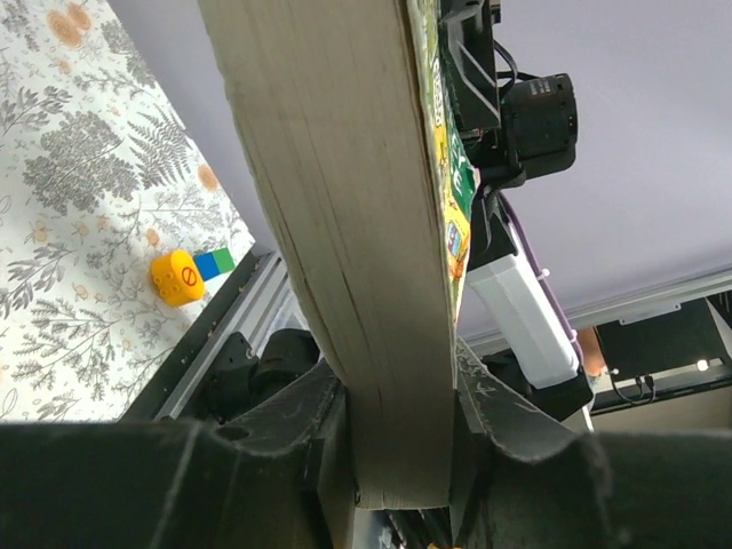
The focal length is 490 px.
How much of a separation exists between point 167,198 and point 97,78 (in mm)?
156

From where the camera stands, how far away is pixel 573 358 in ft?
1.63

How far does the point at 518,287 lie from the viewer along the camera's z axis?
1.461 ft

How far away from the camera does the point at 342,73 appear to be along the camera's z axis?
6.6cm

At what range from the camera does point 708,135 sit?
0.69 m

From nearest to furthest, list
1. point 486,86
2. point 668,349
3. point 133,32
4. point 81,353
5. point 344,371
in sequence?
point 344,371, point 486,86, point 81,353, point 133,32, point 668,349

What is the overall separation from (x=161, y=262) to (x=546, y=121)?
44.8cm

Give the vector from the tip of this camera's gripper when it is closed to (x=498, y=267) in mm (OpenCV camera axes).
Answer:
(106, -27, 280)

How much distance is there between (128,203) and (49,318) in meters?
0.18

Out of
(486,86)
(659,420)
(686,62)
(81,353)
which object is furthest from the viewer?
(659,420)

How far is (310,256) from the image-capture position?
0.262 feet

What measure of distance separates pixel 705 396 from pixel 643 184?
12.887 ft

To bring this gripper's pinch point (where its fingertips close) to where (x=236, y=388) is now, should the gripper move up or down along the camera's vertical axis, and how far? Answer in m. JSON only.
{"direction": "down", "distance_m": 0.112}

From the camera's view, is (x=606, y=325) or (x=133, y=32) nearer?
(x=133, y=32)

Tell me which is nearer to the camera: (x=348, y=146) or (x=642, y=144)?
(x=348, y=146)

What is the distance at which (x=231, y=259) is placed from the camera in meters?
0.69

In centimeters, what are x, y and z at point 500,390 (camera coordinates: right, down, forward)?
(2.6, 2.3, 9.3)

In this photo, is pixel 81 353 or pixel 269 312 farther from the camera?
pixel 269 312

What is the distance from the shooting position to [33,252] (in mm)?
469

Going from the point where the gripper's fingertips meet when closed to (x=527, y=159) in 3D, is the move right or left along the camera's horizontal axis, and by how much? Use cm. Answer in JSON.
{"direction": "right", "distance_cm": 11.4}

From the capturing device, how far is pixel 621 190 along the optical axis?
0.74 m

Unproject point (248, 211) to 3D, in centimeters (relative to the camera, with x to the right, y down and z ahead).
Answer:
(-18.9, -10.3, 82.1)

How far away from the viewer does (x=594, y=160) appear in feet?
2.38

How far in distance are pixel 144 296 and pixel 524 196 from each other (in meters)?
0.56

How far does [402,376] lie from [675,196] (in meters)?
0.82

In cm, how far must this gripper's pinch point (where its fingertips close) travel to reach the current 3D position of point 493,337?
72.6

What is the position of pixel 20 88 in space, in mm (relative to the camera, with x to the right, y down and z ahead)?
(-338, -182, 512)
